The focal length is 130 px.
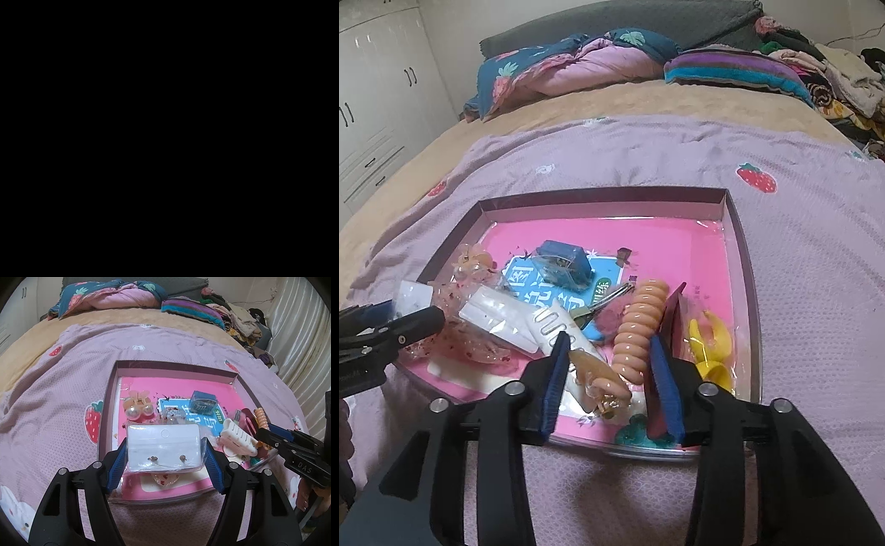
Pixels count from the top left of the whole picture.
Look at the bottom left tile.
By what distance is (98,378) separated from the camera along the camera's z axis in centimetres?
21.5

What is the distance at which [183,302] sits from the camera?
0.787 metres

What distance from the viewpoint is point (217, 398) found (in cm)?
26.2

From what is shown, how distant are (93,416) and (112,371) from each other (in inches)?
3.21

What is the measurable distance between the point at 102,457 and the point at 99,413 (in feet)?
0.261

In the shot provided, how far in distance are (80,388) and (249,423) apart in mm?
322

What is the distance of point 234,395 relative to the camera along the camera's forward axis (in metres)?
0.287

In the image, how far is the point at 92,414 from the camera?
171mm

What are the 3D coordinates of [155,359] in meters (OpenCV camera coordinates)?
(-0.024, -0.119, 0.291)

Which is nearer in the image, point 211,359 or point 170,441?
point 170,441

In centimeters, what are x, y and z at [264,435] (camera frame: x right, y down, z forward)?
(13.6, 3.6, 13.3)

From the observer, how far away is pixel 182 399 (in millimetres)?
234

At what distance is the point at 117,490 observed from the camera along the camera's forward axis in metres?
0.119

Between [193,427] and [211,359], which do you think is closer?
[193,427]

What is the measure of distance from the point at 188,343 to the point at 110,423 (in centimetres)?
38.8

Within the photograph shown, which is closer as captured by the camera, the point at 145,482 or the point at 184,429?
the point at 184,429

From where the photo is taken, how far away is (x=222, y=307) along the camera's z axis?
1086 mm
